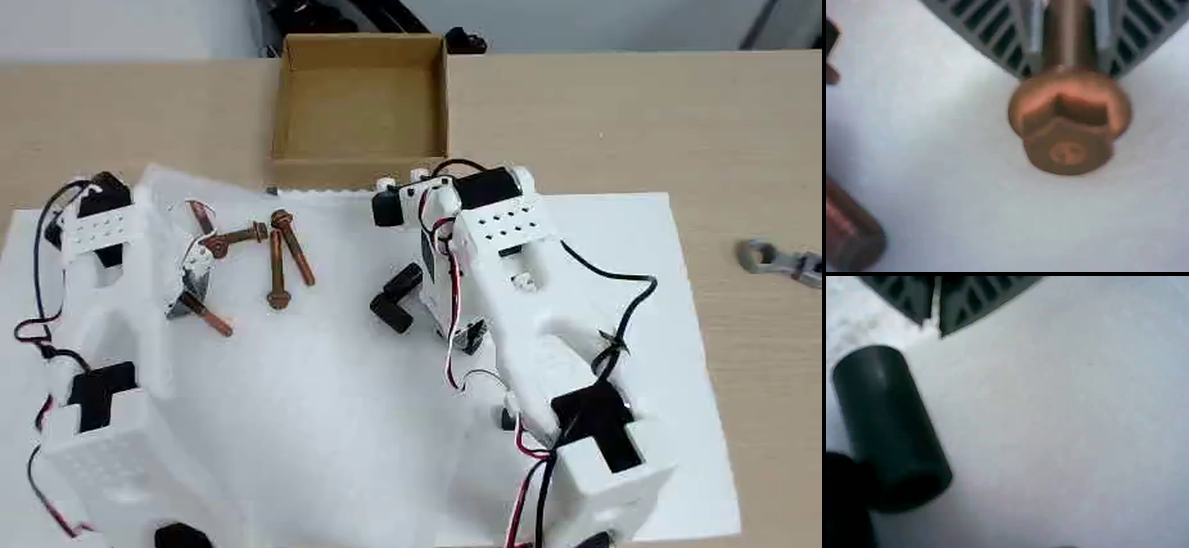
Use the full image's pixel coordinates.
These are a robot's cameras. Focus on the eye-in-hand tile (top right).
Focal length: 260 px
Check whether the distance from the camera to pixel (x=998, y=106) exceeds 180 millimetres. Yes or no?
No.
